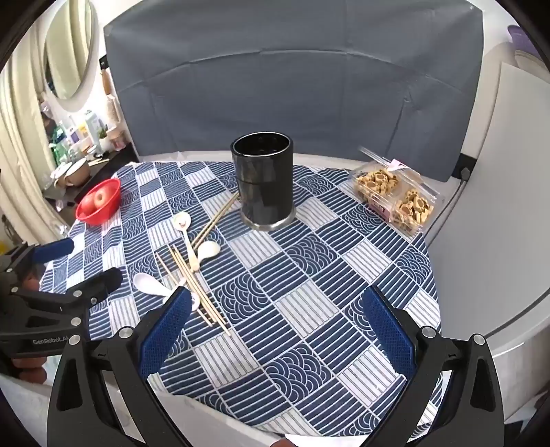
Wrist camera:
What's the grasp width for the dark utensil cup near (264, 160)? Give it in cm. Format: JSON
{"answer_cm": 9.6}

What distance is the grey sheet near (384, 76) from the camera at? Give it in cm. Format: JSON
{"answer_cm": 35.8}

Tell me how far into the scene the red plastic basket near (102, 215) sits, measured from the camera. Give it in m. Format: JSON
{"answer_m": 0.432}

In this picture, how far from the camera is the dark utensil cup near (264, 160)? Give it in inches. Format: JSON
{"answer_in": 12.2}

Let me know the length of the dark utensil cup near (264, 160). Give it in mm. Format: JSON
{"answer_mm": 190}

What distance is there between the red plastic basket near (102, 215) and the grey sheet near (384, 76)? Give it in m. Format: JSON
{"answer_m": 0.803}

